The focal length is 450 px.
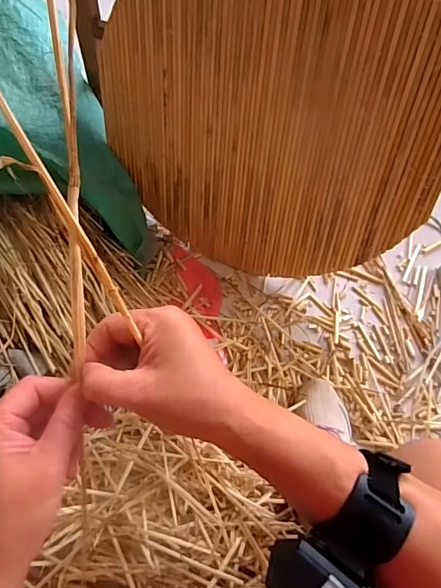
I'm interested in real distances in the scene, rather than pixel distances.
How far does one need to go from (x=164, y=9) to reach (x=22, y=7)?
1.609ft

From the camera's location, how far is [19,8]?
0.897 metres

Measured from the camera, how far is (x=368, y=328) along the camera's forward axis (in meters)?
0.894

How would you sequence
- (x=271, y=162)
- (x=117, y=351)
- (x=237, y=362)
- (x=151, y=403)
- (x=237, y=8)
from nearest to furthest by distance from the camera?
(x=151, y=403) → (x=117, y=351) → (x=237, y=8) → (x=271, y=162) → (x=237, y=362)

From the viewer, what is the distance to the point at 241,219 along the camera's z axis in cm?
82.7

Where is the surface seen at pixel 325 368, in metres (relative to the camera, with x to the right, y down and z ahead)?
(0.191, 0.134, 0.853)

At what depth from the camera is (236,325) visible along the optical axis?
87.3 cm

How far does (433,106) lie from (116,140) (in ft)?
1.694

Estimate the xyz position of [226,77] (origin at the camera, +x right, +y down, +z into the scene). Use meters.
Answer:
(0.007, -0.328, 0.657)

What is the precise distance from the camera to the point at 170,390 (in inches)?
10.79

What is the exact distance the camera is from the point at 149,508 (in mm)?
636

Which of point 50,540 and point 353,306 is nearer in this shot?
point 50,540

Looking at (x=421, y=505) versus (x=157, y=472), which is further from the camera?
(x=157, y=472)

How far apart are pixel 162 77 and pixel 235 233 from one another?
307mm

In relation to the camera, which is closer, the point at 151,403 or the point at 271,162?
the point at 151,403

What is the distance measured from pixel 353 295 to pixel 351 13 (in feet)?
1.706

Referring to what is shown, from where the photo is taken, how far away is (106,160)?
2.601 ft

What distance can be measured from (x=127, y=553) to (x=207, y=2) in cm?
76.3

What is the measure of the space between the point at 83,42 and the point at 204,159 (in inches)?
13.16

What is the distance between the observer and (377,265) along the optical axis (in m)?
0.937

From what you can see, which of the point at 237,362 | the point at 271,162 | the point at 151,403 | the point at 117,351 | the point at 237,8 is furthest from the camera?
the point at 237,362

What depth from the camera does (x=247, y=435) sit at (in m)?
0.279

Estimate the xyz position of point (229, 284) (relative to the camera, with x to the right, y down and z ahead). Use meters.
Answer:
(0.016, -0.023, 0.908)
